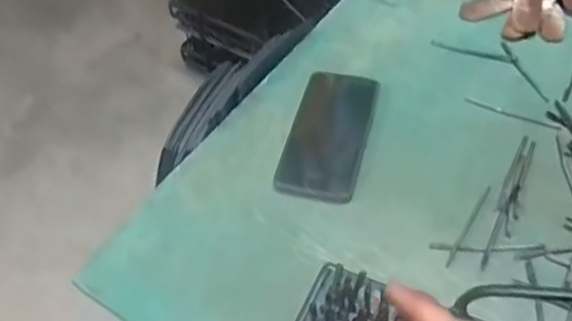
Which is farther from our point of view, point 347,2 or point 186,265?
point 347,2

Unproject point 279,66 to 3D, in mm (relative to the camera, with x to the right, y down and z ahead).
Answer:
(-7, -106, 682)

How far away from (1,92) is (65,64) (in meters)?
0.167

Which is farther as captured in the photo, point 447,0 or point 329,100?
point 447,0

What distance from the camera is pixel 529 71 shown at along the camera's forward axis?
2.183ft

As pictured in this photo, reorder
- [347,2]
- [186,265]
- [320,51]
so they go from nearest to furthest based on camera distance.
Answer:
[186,265] → [320,51] → [347,2]

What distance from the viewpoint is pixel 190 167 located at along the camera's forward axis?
60.5cm

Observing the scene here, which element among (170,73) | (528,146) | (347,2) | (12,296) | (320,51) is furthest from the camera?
(170,73)

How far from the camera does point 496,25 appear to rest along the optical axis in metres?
0.718

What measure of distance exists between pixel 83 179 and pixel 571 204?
101.1 centimetres

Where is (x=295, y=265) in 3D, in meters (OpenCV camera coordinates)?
(0.008, 0.089, 0.520)

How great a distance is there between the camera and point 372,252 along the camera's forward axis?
0.527m

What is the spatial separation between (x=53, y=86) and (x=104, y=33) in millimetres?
221

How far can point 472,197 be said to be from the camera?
56.0 centimetres

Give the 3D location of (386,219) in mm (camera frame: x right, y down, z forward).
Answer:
(90, 54, 551)

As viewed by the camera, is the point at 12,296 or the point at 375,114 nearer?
the point at 375,114

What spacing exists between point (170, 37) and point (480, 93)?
116.9cm

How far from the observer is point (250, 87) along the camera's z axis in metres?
0.666

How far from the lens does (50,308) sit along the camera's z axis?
1.144 m

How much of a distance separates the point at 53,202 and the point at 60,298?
0.721 ft

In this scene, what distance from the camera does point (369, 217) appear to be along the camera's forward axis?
55.4 centimetres

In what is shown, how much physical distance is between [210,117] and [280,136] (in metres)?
0.079

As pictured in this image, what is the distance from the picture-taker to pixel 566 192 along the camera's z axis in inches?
21.90
